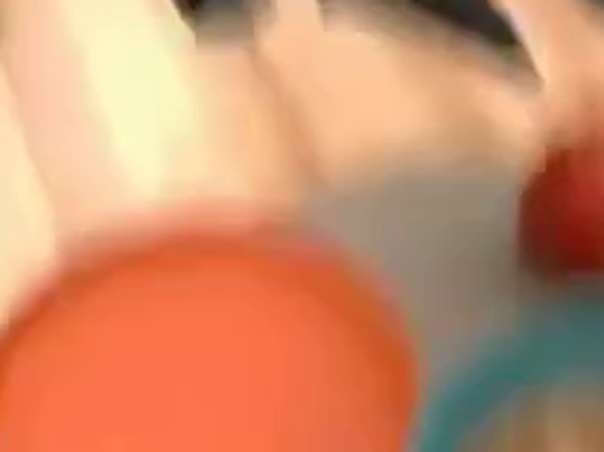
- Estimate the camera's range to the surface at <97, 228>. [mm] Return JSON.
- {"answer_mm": 475}
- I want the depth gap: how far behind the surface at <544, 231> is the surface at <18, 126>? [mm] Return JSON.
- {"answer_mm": 125}
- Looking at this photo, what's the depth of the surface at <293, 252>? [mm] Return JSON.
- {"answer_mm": 429}
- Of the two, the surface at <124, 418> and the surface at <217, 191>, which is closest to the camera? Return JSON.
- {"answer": "surface at <124, 418>"}
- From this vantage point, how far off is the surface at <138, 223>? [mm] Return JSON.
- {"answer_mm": 475}
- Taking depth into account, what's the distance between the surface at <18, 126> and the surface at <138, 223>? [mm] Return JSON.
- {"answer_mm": 98}
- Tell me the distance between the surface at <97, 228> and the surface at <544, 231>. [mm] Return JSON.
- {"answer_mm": 219}
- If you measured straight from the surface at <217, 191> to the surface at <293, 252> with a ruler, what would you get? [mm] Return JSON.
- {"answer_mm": 73}
